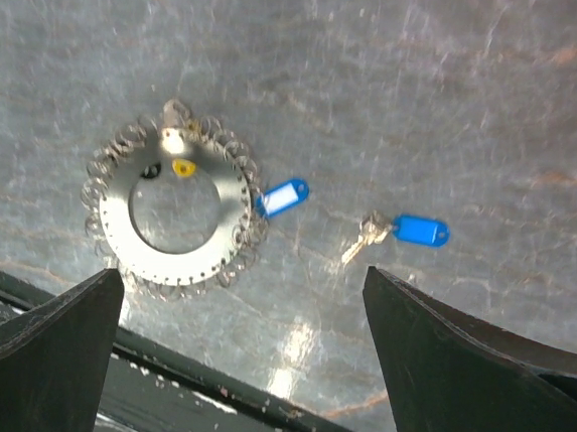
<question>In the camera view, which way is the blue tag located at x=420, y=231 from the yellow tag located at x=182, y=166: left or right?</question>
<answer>Right.</answer>
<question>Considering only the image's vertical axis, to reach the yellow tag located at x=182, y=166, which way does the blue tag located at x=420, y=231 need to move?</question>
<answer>Up.</answer>
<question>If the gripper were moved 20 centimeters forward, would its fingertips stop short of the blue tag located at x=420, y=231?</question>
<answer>No.</answer>
